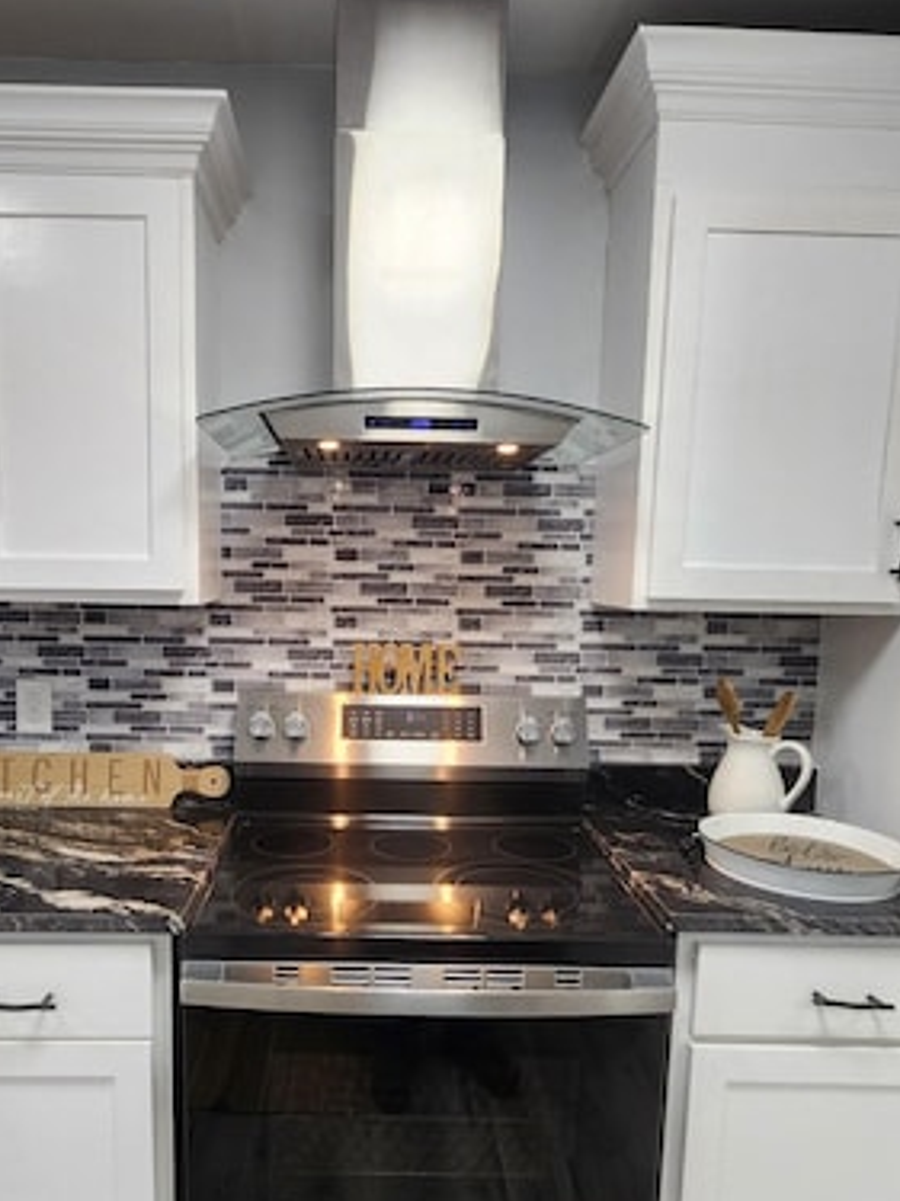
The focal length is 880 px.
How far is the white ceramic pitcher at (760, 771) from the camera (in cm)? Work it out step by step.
Endpoints: (712, 771), (814, 771)
Real size ~ 20.5 cm
Size in the image = 814 - 712 = 102 px
Depth = focal length * real size / size in the image = 880 * 20.5 / 102 = 176.9 cm
